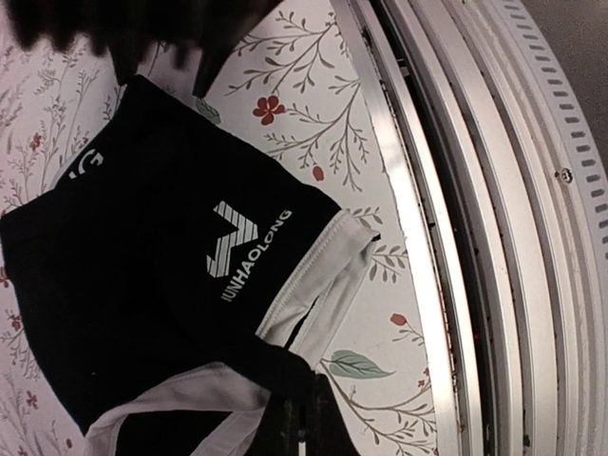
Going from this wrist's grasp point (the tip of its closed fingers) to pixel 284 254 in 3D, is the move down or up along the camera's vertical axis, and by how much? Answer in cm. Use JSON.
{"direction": "up", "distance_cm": 3.8}

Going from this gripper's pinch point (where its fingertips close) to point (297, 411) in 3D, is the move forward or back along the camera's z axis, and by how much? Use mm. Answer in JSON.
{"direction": "back", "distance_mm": 22}

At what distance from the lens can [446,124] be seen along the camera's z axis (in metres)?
0.176

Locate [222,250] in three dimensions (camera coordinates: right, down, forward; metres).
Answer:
(-0.038, 0.013, 0.152)

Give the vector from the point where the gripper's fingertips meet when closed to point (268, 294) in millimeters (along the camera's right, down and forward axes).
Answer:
(-16, -19, 53)

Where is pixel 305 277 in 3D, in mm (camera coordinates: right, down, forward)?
(2, 25, 147)

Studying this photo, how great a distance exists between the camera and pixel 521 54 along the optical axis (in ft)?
0.593

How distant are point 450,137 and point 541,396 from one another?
0.173 meters

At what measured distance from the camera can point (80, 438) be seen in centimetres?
14.7

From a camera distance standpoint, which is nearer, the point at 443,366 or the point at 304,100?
the point at 443,366

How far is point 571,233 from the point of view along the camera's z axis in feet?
0.517

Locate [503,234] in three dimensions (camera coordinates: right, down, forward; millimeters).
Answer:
(118, 6, 163)

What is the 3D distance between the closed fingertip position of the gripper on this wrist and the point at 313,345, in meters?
0.061

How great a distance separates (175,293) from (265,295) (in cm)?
4.3

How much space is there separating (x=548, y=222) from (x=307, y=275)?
0.500 feet

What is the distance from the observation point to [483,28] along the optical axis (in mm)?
186

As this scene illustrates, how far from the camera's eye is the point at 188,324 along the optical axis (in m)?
0.140

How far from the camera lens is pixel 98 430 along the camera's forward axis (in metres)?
0.130

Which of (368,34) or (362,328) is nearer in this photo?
(362,328)

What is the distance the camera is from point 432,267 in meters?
0.164

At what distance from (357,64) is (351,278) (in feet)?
0.429

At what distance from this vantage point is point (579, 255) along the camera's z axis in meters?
0.155

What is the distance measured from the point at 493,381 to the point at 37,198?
0.301m

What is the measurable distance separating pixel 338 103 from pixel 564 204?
0.160 meters

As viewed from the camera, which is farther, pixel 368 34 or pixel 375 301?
pixel 368 34
